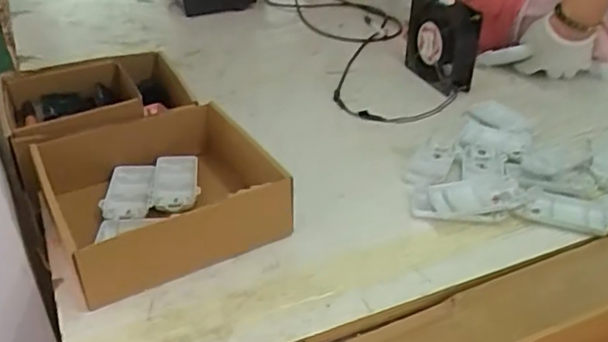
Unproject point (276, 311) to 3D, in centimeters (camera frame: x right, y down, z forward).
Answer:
(-2.3, 11.9, 50.2)

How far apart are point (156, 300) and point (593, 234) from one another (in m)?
0.425

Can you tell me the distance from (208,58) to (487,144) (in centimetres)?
43.9

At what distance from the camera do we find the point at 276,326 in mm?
483

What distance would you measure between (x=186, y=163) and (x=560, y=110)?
50.0 centimetres

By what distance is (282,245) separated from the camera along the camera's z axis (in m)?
0.575

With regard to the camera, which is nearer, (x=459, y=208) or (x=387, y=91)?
(x=459, y=208)

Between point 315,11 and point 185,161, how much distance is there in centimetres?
54.1

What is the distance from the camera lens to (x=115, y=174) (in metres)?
0.639

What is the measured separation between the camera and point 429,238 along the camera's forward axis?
585 mm

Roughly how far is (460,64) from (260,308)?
497 millimetres

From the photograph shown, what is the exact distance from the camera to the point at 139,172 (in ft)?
2.126

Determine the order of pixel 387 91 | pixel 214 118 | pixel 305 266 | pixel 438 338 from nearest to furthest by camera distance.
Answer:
pixel 438 338
pixel 305 266
pixel 214 118
pixel 387 91

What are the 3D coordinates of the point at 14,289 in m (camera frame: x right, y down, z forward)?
(-0.276, 0.113, 0.567)

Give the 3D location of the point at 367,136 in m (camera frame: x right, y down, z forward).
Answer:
(0.080, -0.044, 0.754)

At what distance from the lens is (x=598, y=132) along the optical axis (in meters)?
0.744

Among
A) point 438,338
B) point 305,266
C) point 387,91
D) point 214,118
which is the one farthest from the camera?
point 387,91

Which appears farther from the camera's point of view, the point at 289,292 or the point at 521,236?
the point at 521,236

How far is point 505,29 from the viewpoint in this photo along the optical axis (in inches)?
35.65

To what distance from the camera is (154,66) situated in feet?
2.554

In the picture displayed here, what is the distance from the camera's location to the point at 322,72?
904 mm

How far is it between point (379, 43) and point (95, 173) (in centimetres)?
54.2
